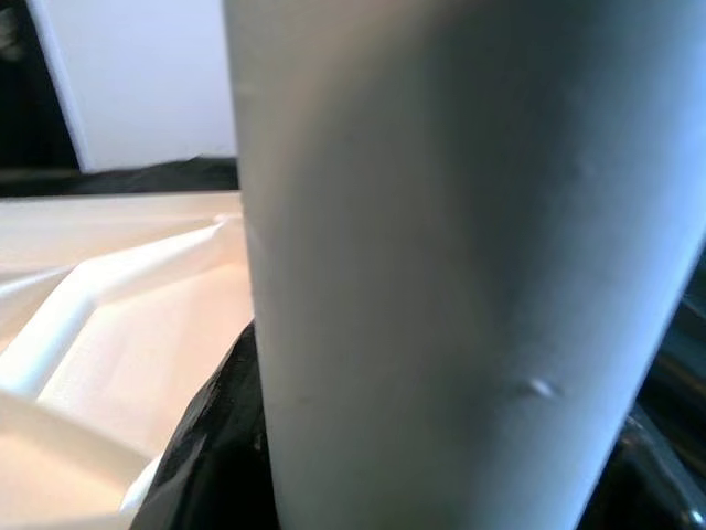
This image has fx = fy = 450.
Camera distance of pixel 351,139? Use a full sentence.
Pixel 351,139 sits 4.8 cm from the camera.
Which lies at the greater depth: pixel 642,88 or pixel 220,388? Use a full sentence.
Between pixel 642,88 and pixel 220,388, the greater distance from the camera belongs to pixel 220,388.
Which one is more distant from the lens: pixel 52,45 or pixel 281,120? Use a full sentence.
When pixel 52,45 and pixel 281,120 are compared by camera distance, the farther is pixel 52,45.
